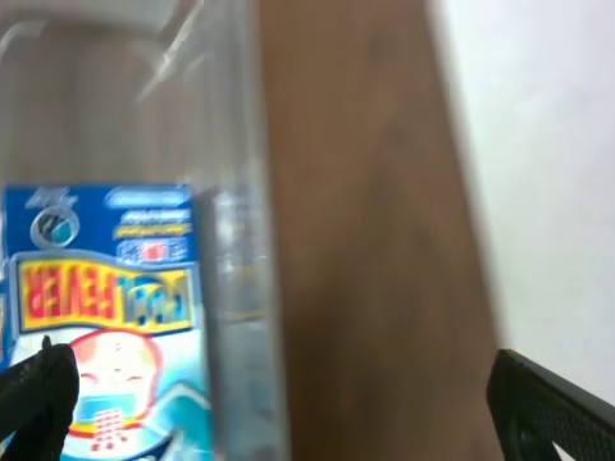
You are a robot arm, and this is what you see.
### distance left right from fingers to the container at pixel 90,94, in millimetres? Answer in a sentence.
The side-to-side move that centers the gripper on the container at pixel 90,94 is 123mm to the left.

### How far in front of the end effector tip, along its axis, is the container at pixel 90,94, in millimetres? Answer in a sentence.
To be level with the container at pixel 90,94, the gripper must still advance 202mm.

